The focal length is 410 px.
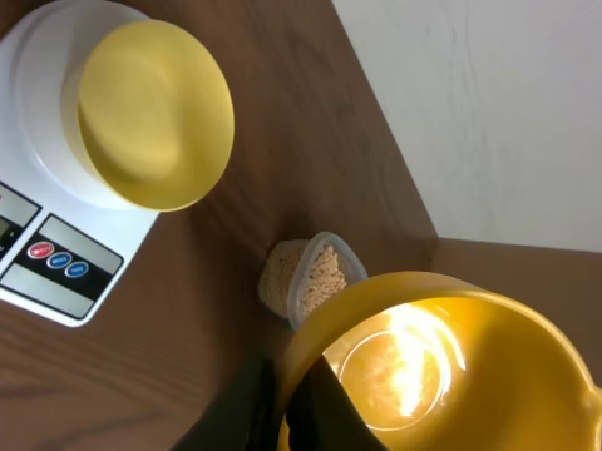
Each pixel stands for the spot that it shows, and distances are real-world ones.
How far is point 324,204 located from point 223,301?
21.4 cm

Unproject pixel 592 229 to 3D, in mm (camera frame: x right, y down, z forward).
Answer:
(553, 8, 789)

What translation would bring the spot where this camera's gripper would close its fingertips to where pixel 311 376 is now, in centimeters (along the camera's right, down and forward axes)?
(0.7, -0.5, -1.7)

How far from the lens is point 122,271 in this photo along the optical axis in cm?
31.1

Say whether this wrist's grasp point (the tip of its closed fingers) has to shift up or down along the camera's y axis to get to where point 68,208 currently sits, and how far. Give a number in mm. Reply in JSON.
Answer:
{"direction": "up", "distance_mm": 45}

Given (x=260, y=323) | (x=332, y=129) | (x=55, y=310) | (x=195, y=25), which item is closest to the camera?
(x=55, y=310)

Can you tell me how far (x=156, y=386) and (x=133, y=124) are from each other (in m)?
0.24

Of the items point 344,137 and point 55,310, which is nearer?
point 55,310

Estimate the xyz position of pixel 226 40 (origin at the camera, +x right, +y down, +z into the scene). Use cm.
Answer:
(-7.4, -18.1, 39.6)

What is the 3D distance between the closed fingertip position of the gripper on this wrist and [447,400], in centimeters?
7.3

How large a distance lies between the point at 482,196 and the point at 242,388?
0.84 meters

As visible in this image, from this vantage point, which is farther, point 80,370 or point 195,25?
point 195,25

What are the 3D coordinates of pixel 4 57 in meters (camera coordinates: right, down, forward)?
(-0.174, -0.099, 0.230)

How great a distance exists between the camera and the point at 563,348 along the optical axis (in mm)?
109

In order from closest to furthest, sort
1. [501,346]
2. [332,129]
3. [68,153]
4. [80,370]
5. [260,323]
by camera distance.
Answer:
[501,346]
[68,153]
[80,370]
[260,323]
[332,129]

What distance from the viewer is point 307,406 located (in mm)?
70

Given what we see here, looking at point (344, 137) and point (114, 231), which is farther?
point (344, 137)

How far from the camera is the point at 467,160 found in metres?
0.74

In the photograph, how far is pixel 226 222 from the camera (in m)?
0.42

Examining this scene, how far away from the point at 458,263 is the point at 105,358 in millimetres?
840

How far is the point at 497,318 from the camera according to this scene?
11.9 cm

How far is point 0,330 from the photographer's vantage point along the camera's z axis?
264 millimetres

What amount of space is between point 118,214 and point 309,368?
0.26 m

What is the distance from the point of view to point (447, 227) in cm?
97.5

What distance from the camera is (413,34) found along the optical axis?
0.55m

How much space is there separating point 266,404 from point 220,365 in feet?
1.28

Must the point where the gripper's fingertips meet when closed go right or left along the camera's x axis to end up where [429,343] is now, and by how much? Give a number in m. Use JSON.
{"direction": "right", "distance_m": 0.046}
